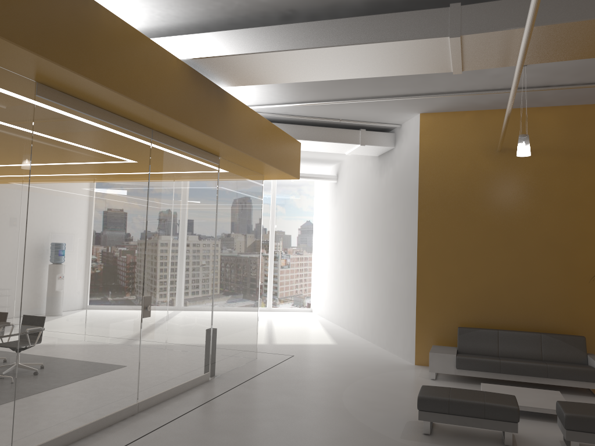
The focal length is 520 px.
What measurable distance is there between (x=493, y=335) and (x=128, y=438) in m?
5.83

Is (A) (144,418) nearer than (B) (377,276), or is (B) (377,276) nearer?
(A) (144,418)

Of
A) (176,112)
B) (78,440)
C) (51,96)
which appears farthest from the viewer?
(176,112)

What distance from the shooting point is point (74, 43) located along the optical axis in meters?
4.19

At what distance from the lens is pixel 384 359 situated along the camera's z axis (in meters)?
9.44

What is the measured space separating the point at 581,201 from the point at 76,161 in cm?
760

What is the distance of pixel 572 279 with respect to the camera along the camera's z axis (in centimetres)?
837

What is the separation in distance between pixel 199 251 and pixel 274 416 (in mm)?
2463

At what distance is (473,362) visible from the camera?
7749 mm

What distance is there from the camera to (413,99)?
8.51m

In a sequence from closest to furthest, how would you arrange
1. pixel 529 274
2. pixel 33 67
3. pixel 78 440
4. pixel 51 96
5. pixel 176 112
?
pixel 33 67
pixel 51 96
pixel 78 440
pixel 176 112
pixel 529 274

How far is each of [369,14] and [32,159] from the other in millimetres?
3702

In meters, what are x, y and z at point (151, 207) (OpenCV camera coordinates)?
(-1.72, -0.18, 6.10)

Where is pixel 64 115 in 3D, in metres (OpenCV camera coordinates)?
(-2.16, -0.99, 4.78)

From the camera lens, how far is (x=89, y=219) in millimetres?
5103

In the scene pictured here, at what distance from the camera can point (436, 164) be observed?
30.1 feet

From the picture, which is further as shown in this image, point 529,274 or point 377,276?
point 377,276

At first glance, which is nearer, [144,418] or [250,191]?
[144,418]

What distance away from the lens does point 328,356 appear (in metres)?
9.53

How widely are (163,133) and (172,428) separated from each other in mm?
3386

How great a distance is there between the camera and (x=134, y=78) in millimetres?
4946

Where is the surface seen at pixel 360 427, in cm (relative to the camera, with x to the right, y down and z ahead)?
(69, 224, 566)

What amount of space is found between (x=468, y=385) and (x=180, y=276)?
15.0 feet
